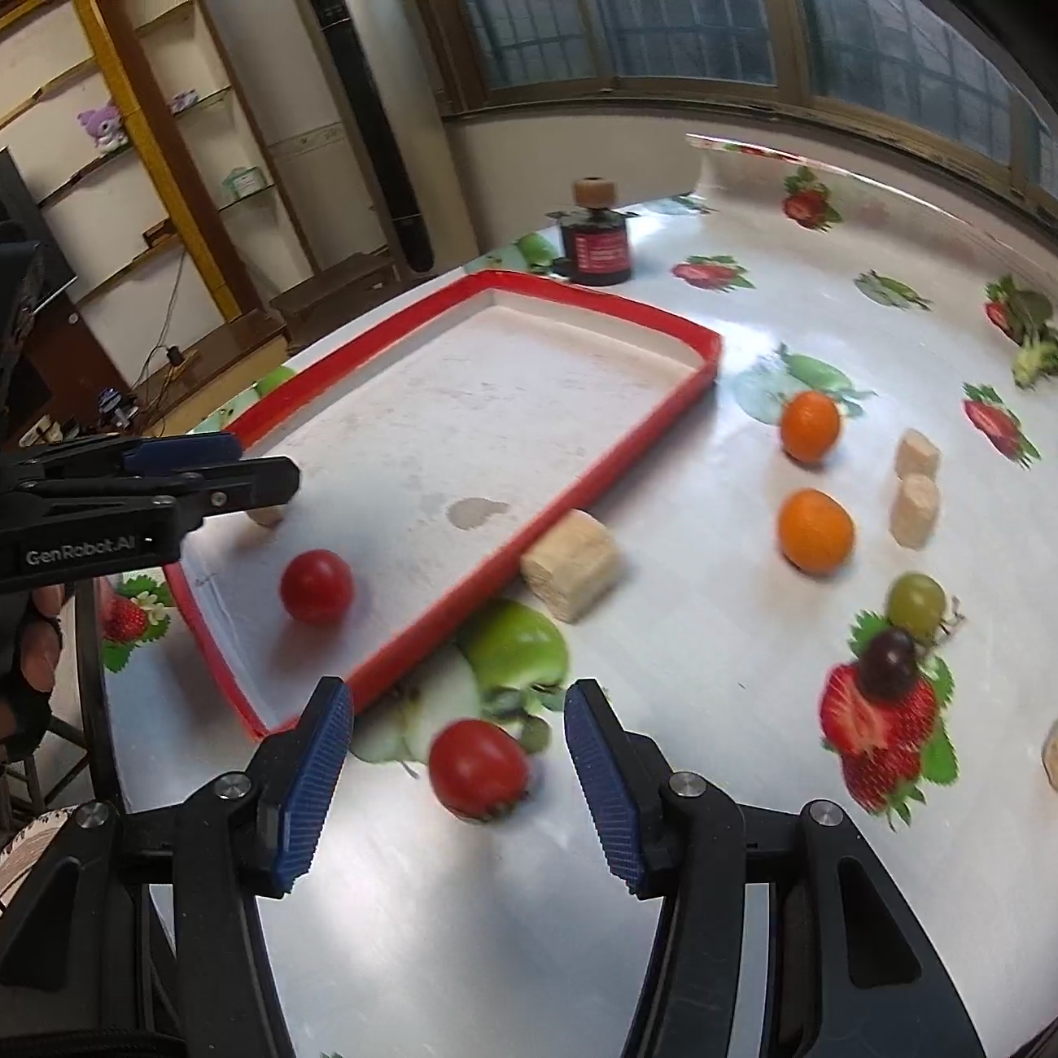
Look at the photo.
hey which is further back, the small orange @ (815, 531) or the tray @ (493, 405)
The tray is farther.
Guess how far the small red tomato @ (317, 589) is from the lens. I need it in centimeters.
The depth is 19.8 centimeters.
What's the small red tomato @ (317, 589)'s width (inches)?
It measures about 1.3 inches.
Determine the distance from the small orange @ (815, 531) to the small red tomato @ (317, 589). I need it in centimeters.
Best guess: 20.0 centimeters.
